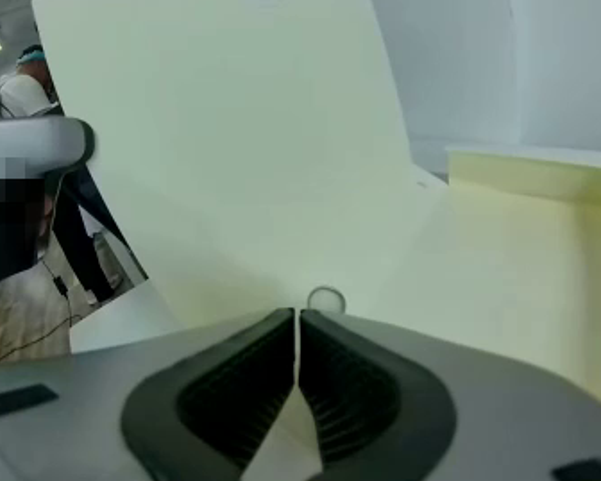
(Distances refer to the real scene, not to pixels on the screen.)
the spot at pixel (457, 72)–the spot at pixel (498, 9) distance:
122 millimeters
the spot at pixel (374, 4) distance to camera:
361 millimeters
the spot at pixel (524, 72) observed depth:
295 millimeters
